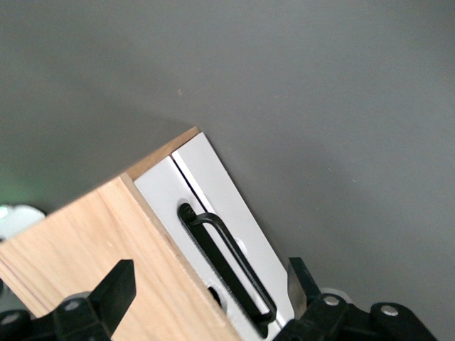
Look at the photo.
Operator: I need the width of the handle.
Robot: The handle measures 3.6 centimetres across.
